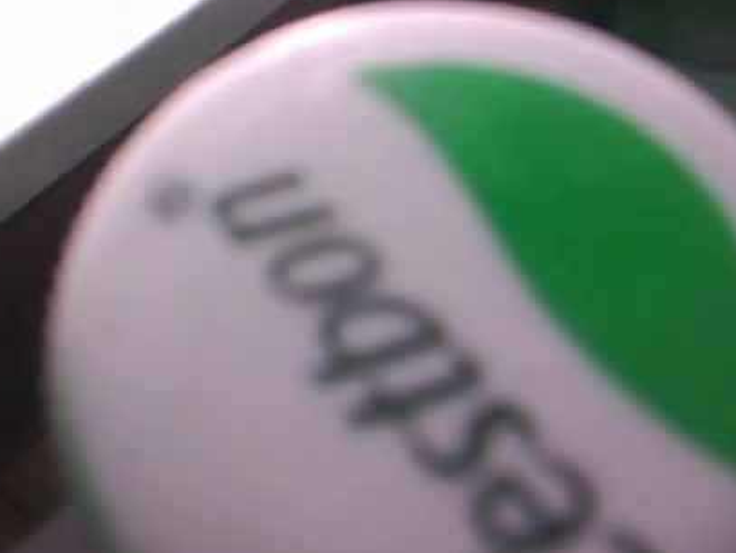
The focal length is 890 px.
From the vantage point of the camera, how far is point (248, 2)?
218 millimetres

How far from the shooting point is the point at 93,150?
199mm

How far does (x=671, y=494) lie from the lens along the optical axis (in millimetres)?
61

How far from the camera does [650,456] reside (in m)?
0.062

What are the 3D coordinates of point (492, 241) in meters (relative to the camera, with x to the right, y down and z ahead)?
(0.009, -0.003, 0.064)

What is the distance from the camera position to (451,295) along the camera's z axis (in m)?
0.064

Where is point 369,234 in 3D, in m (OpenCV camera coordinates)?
(0.000, -0.003, 0.065)

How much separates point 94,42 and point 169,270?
15.5 centimetres

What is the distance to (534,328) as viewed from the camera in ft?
0.208

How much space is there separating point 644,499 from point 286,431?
24 millimetres

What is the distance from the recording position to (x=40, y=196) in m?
0.196

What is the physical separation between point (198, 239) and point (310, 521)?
2.1cm

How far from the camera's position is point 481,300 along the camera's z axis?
6.4 centimetres

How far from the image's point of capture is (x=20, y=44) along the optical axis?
20.8 cm

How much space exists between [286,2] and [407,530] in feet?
0.631

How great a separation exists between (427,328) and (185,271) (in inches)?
0.71

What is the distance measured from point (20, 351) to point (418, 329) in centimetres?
16.9

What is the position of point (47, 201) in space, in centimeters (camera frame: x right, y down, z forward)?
(-7.2, -1.7, 19.8)
